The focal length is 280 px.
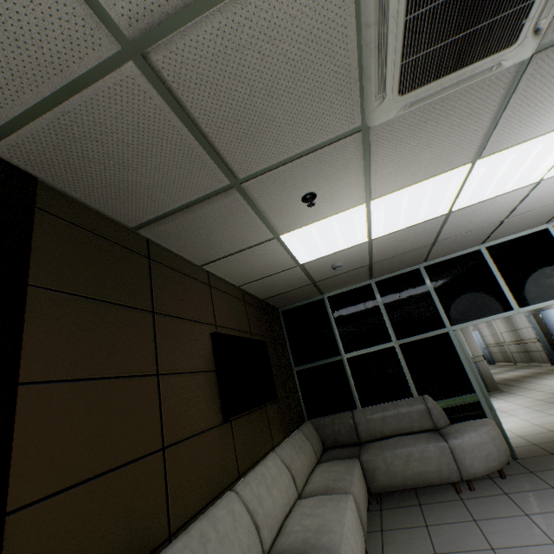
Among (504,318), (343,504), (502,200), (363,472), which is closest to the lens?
(343,504)

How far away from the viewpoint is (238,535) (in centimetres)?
202

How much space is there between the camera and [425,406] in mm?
4512

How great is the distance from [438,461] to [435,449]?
142 millimetres

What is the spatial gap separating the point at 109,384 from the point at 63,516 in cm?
62

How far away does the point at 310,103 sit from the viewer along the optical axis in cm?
164

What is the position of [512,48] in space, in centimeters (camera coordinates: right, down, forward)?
(131, -128, 155)

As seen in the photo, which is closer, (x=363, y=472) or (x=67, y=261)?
(x=67, y=261)

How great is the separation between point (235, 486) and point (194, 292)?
1.83 metres

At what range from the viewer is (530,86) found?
191 cm

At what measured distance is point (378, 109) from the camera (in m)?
1.73

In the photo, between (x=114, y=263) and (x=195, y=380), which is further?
(x=195, y=380)

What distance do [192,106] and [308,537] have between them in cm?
324

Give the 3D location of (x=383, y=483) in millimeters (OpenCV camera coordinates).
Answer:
(1473, 2868, 3848)

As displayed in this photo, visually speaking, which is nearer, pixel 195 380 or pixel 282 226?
pixel 195 380

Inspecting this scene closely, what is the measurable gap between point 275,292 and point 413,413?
9.81 feet

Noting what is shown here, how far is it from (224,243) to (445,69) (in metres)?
2.17

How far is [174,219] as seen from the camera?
7.68 feet

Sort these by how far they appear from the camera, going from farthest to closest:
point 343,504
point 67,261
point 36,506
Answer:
1. point 343,504
2. point 67,261
3. point 36,506

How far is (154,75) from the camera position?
133 cm

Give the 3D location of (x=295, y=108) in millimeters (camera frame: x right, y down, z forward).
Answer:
(111, -1000, 1646)

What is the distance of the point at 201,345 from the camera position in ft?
9.12

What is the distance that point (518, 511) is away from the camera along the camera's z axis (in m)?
2.98
